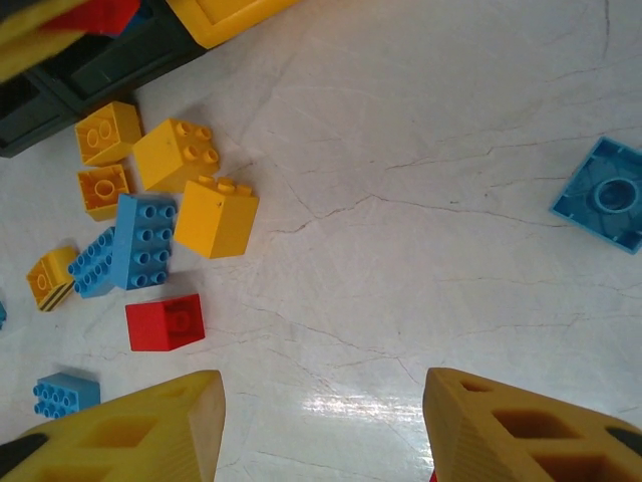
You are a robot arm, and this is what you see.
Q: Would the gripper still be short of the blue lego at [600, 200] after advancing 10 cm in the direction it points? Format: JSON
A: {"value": false}
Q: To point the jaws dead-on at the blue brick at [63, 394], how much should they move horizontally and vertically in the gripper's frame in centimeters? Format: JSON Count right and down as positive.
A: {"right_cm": -21.7, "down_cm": 19.0}
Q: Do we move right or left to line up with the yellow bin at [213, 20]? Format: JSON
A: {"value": "left"}
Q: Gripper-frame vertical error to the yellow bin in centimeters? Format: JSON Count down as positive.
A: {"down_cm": -8.6}
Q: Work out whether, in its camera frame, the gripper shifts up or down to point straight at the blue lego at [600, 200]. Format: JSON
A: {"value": "up"}
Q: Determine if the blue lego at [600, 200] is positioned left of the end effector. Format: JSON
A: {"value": false}
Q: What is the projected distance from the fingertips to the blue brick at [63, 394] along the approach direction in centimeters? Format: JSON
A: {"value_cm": 17.2}
